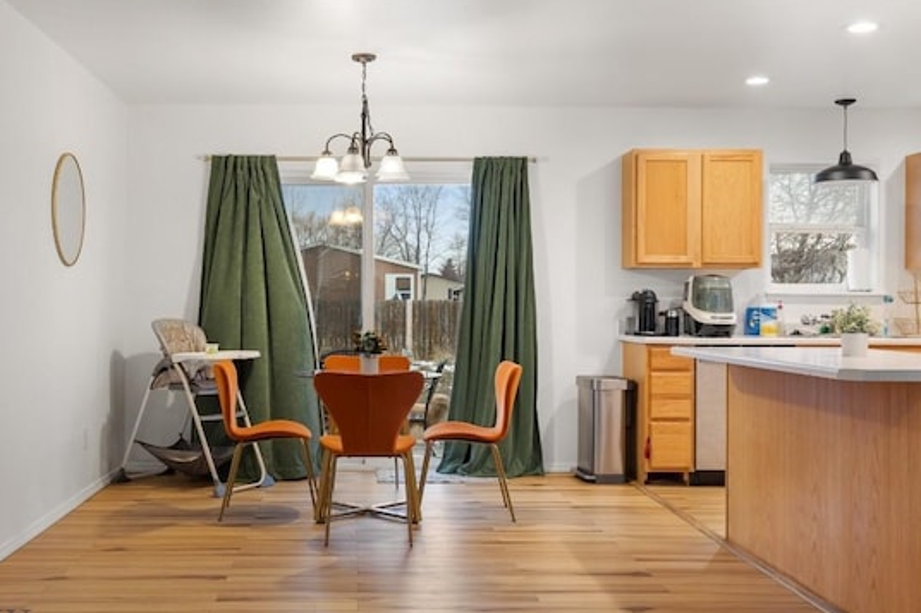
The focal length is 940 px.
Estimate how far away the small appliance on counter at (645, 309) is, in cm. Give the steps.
Endpoints: (642, 289), (649, 335)
Real span ≈ 30.8 cm
Span in pixels = √((649 - 642)² + (335 - 289)²) = 47 px
Distance from the camera = focal length · real span / span in pixels = 940 · 30.8 / 47 = 616.0 cm
